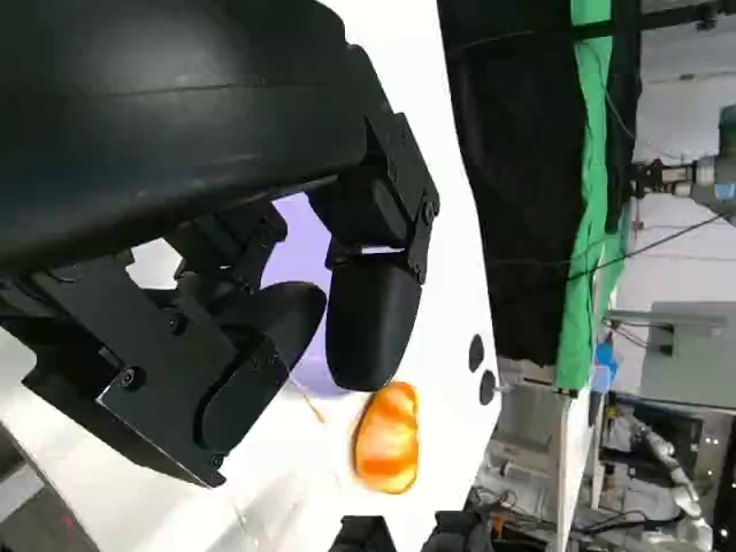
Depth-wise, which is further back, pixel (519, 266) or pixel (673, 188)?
pixel (673, 188)

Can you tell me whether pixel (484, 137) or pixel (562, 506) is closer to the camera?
pixel (484, 137)

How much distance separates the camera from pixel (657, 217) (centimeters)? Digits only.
168.7

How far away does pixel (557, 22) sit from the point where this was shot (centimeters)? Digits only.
78.5

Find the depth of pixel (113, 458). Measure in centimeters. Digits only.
22.0

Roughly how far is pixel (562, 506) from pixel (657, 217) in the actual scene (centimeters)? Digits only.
116.4

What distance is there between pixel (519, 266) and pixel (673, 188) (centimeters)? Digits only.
53.8

